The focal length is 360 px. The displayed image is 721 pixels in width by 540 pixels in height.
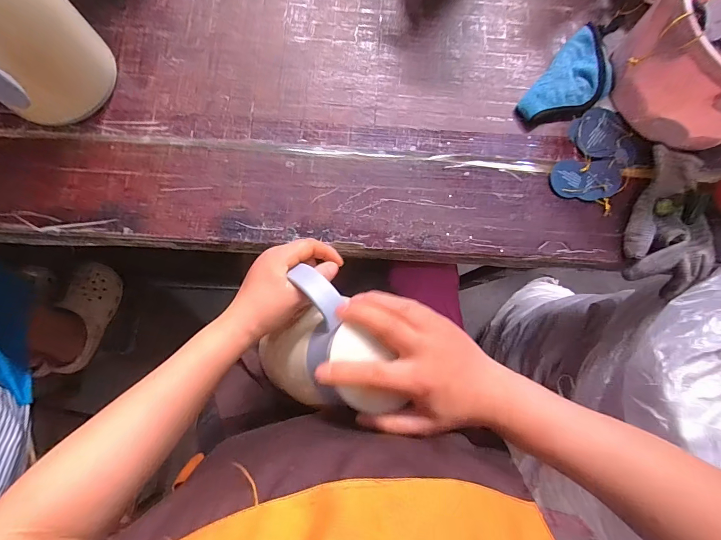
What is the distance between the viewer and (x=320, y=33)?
48.8 cm

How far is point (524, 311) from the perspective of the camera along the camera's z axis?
869mm

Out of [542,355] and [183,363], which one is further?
[542,355]

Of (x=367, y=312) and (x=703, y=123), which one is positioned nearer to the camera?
(x=367, y=312)

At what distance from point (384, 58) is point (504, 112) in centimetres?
18.2

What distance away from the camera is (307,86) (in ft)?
1.564

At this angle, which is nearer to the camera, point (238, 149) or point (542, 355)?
point (238, 149)

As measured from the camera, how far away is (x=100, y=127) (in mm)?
452

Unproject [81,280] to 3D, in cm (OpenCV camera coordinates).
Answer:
(-65.8, 2.4, 84.3)

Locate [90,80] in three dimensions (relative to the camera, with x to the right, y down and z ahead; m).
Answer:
(-0.326, -0.228, 0.431)

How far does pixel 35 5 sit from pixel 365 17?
14.57 inches

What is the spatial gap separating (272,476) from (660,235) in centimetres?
51.8

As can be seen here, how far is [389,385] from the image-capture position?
27.4 cm

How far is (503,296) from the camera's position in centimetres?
117.2

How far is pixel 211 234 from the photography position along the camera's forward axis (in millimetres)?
440

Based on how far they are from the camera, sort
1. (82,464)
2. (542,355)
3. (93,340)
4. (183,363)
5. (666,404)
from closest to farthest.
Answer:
(82,464)
(183,363)
(666,404)
(542,355)
(93,340)

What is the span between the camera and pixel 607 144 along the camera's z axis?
48.3 cm

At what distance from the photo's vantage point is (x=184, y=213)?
0.441 meters

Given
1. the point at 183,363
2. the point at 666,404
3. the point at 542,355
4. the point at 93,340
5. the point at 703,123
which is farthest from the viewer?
the point at 93,340

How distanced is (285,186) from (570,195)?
1.223 ft

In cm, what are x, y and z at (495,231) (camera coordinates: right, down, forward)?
(17.4, -5.0, 46.1)

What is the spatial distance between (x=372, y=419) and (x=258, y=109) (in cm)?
40.4

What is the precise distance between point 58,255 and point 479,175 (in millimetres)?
1141
